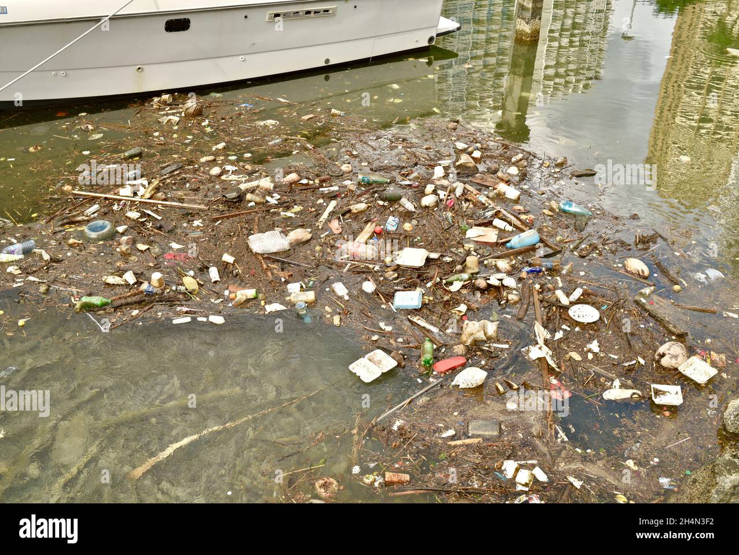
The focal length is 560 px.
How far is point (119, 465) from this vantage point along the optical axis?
3427 mm

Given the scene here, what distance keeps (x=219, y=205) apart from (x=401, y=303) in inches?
94.8

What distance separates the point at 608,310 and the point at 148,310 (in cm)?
378

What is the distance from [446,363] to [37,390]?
2.91 m

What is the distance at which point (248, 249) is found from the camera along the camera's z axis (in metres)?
5.19

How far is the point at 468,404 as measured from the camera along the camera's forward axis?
3826 mm

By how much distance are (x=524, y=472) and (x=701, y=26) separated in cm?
1248

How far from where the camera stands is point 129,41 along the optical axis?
7670mm

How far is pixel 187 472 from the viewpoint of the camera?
3.39 metres

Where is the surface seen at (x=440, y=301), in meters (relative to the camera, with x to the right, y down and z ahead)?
(0.59, 0.20, 4.67)

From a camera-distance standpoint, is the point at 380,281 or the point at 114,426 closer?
the point at 114,426

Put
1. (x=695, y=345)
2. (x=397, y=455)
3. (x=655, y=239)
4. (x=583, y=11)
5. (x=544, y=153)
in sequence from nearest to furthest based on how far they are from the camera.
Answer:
(x=397, y=455) → (x=695, y=345) → (x=655, y=239) → (x=544, y=153) → (x=583, y=11)

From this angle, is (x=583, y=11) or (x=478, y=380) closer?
(x=478, y=380)

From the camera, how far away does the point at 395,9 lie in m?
9.72

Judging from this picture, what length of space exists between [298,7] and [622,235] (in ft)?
19.5

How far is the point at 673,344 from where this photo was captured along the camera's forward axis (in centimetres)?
419

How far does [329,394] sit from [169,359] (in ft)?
4.12

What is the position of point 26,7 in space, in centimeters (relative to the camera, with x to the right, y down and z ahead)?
(-428, -336, 694)

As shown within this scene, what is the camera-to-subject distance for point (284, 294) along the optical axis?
477 cm

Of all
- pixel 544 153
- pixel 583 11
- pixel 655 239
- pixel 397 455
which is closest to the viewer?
pixel 397 455

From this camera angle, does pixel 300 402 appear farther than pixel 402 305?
No

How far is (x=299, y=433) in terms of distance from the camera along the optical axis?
3.65m

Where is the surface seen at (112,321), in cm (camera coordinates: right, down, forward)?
(-207, 35, 447)
